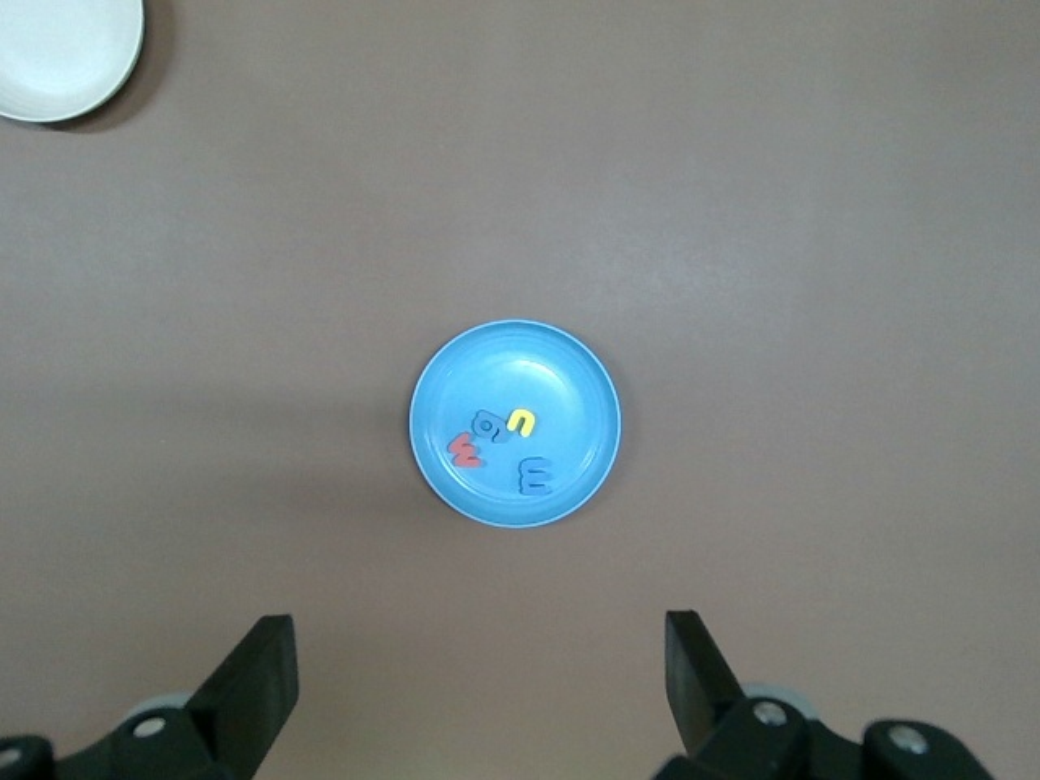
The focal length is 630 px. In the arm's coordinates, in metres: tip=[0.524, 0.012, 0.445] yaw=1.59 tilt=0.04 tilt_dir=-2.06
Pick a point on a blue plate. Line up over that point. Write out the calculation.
Blue plate: pixel (514, 423)
Spot straight below the gripper: (524, 410)
Gap right in the image ≈ -0.010 m
Gap up in the image ≈ -0.012 m
Image right, in the arm's axes = (cos(yaw), sin(yaw)) = (cos(1.59), sin(1.59)) = (-0.019, 1.000)
Image up, in the arm's axes = (-sin(yaw), cos(yaw)) = (-1.000, -0.019)
Move = gap right × image right + gap up × image up = -0.010 × (-0.019, 1.000) + (-0.012) × (-1.000, -0.019) = (0.012, -0.010) m
Target = tip + move = (0.524, 0.012) + (0.012, -0.010) = (0.536, 0.002) m
Distance to move = √(0.012² + (-0.010)²) = 0.016 m
Lined up before the move (within 0.02 m)? 0.016 < 0.02, so yes
